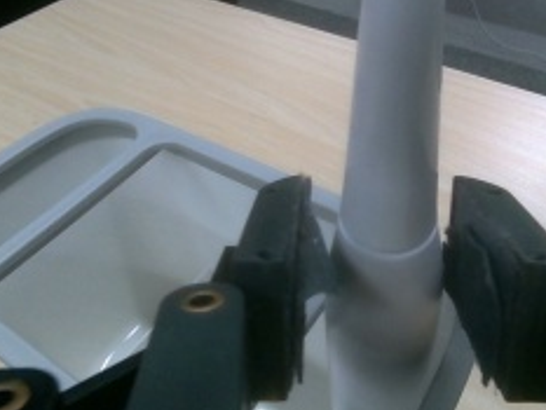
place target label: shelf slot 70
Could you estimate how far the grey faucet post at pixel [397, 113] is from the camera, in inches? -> approx. 2.9 in
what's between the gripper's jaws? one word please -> post
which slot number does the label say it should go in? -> shelf slot 70
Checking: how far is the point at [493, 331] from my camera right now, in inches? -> approx. 2.9 in
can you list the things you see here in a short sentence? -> there's a grey post, a grey tray with compartments, dark gripper jaws and a light wood surface.
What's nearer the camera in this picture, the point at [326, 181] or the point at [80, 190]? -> the point at [80, 190]
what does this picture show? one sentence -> a dark two-jaw gripper is positioned around a smooth grey post, with a grey compartment tray beside it on a light wood-look surface.
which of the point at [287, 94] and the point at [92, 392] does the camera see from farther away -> the point at [287, 94]
